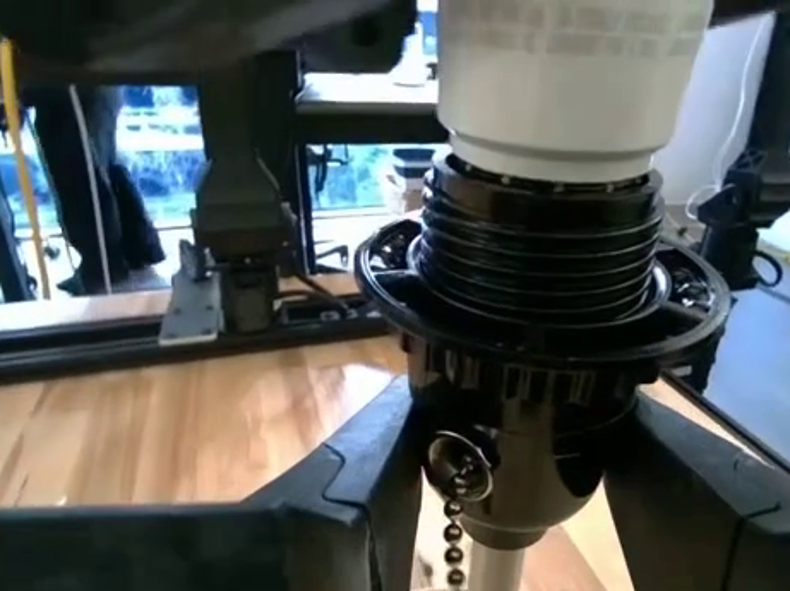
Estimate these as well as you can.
Tell me the horizontal and vertical moves to align the end effector with the black ribbed socket @ (x=540, y=309).

Translate 0.002 m to the right and 0.030 m up.

